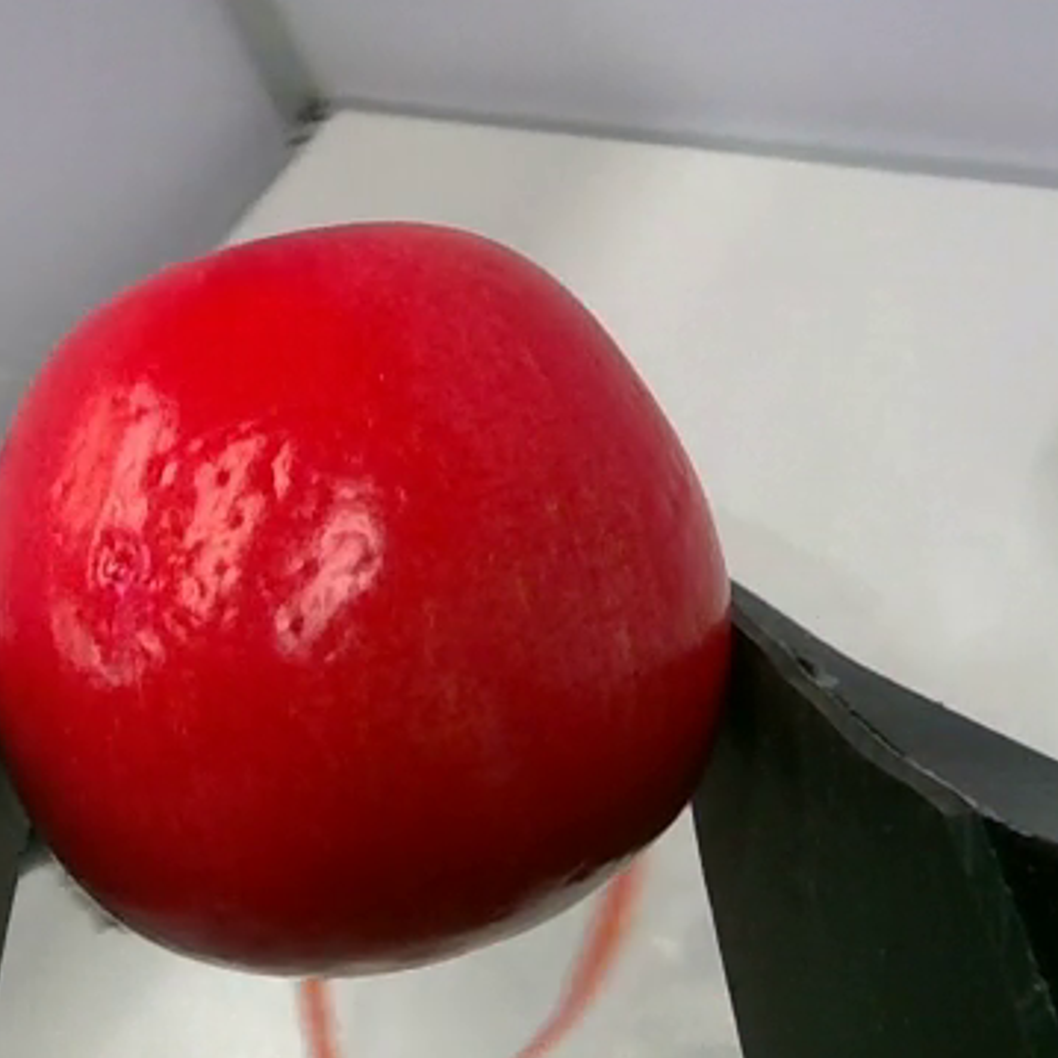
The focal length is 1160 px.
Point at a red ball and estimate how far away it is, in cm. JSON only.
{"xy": [352, 590], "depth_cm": 9.3}
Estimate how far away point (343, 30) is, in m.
0.947
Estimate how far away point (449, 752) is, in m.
0.093
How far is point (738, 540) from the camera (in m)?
0.594
